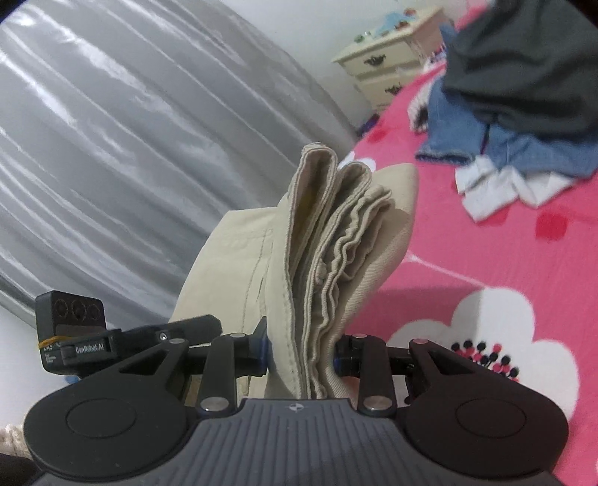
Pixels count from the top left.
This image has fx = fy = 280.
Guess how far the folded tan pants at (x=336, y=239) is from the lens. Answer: The folded tan pants at (x=336, y=239) sits about 4 inches away.
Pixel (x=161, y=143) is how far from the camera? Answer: I'd say 44 inches.
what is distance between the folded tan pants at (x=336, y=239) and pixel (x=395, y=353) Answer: roughly 2 inches
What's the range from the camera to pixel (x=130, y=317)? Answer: About 50 inches from the camera.
